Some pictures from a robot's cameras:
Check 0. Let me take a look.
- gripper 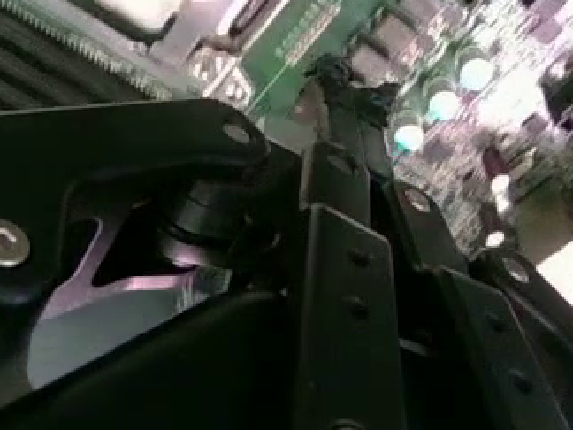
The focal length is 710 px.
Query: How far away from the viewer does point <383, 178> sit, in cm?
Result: 13.1 centimeters
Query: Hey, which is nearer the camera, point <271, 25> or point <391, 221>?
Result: point <391, 221>
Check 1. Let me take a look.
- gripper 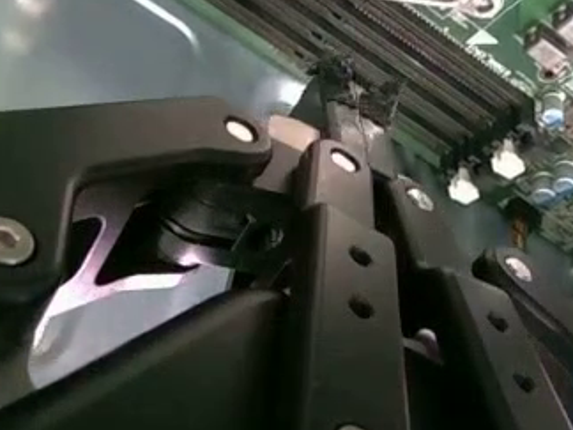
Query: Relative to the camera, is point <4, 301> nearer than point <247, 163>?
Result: yes
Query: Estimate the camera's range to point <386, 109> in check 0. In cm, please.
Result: 15.2 centimeters
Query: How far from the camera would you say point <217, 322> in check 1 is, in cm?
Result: 8.0 centimeters
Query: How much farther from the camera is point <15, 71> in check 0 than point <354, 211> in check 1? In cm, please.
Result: 9.2 centimeters
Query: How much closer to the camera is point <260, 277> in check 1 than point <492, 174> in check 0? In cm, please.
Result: 9.5 centimeters
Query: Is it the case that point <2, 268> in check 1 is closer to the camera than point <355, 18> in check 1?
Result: yes
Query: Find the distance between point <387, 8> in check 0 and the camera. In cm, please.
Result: 17.6 centimeters
